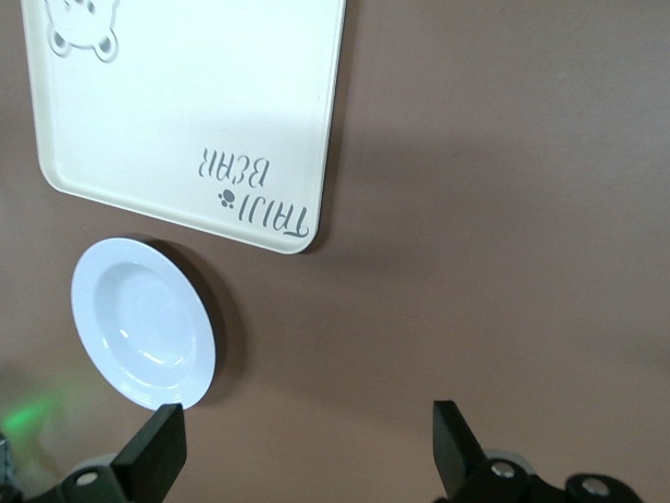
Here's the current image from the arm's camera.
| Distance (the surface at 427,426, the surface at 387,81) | 32 centimeters. |
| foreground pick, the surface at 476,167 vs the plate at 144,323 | The surface at 476,167. |
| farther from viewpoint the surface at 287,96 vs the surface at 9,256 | The surface at 9,256. |
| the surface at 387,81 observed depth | 34 centimeters. |
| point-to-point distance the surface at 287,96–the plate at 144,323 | 33 centimeters. |
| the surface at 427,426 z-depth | 41 centimeters. |
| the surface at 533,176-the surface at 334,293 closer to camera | The surface at 533,176. |
